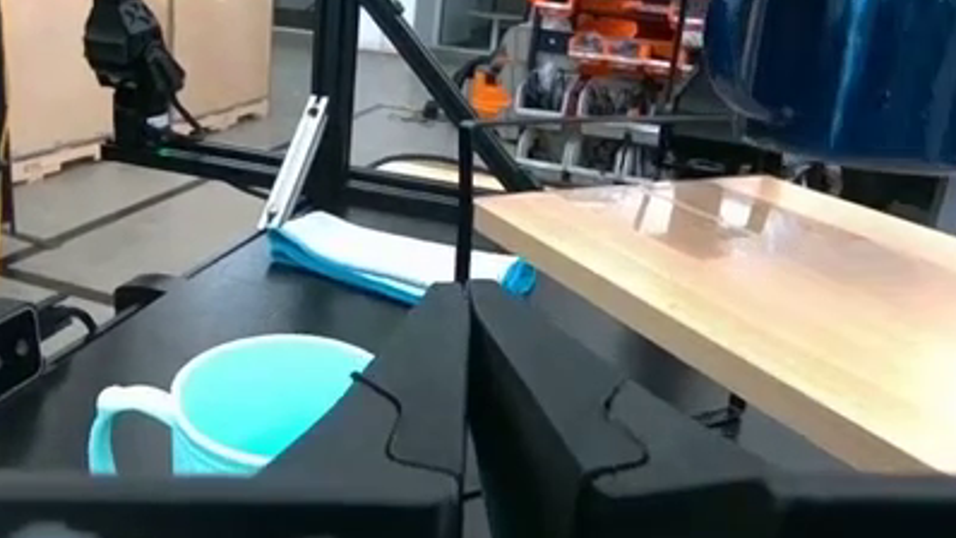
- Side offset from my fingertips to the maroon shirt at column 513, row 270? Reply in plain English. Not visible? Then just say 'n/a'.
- n/a
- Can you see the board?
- Yep
